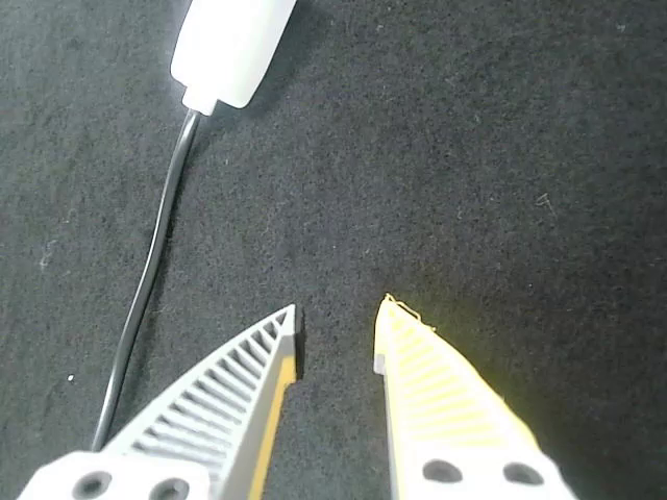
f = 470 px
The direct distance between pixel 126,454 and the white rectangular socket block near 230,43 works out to 13.9 centimetres.
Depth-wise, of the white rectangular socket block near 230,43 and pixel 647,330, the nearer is pixel 647,330.
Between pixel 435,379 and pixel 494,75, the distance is 10.4 centimetres.
